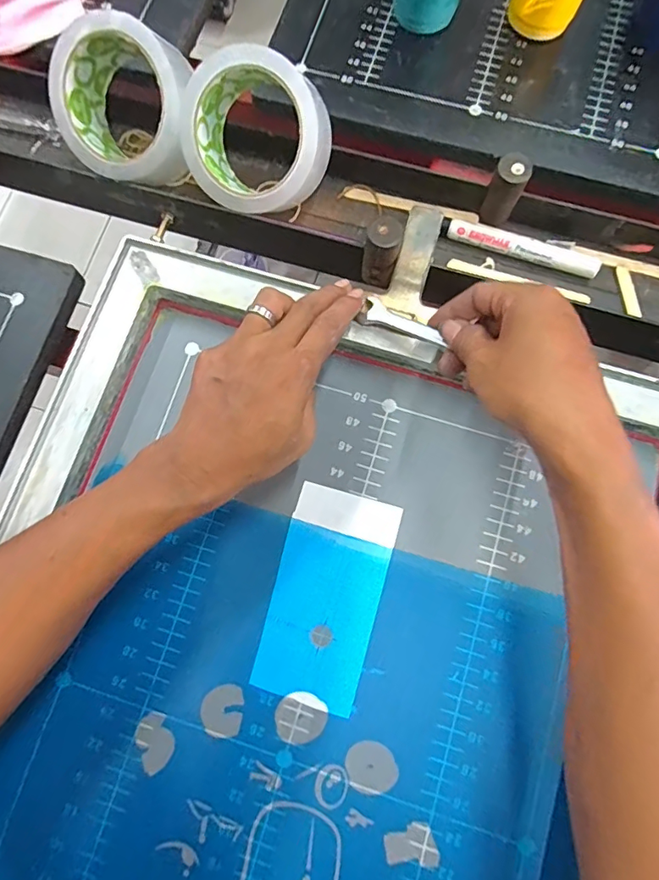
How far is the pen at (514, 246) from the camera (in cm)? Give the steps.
Opposite edges: (447, 227), (600, 270)
True span across the view ≈ 12.3 cm
Apparent span = sqrt((600 - 447)^2 + (270 - 227)^2) = 159 px
Focal length ≈ 490 px
Depth = focal length * true span / apparent span = 490 * 12.3 / 159 = 37.9 cm
